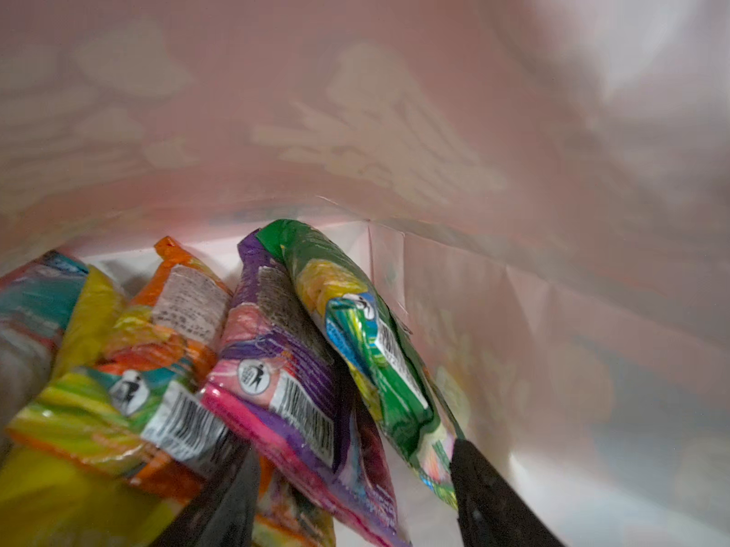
[INFO] left/right shift for the yellow packet at [84, 322]: left: 11.0 cm
[INFO] end effector tip to the green packet at [359, 322] distance: 4.1 cm
[INFO] wrist cam up-down from the tool axis to the yellow packet at [84, 322]: up: 2.0 cm
[INFO] the yellow packet at [84, 322] forward distance from tips along the tool axis: 4.7 cm
[INFO] the teal packet at [42, 303] forward distance from tips along the tool axis: 5.8 cm
[INFO] jaw alignment to the orange packet at [179, 303]: left: 7.4 cm, up: 2.3 cm
[INFO] L/R of the purple packet at [284, 360] w.r.t. gripper: left
